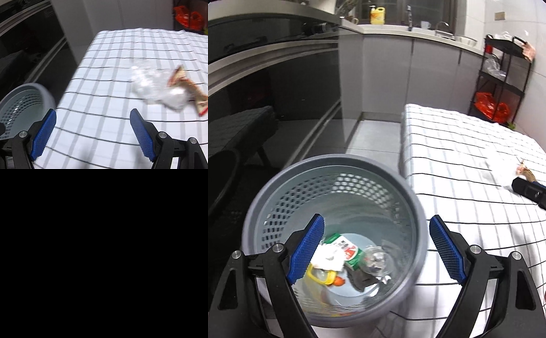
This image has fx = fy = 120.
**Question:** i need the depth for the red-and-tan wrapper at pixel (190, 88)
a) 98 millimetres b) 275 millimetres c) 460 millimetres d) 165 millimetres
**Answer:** d

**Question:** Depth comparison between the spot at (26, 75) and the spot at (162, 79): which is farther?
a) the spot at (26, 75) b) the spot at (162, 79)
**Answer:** a

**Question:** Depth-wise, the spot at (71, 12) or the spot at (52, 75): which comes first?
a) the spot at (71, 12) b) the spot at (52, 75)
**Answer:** b

